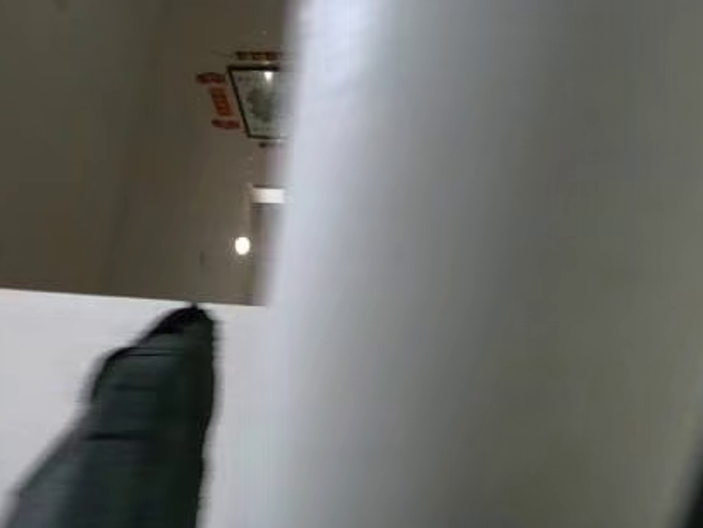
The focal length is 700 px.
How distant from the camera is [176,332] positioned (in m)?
0.091

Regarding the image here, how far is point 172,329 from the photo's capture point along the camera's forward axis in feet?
0.303

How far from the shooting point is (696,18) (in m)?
0.046

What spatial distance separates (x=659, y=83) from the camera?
46 millimetres

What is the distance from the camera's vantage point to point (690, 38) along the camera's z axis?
4.6 centimetres

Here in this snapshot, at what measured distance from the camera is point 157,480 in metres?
0.065

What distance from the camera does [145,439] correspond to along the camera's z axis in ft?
0.223

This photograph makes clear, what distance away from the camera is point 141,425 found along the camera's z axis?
69 millimetres

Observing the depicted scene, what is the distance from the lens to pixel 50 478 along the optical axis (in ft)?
0.215
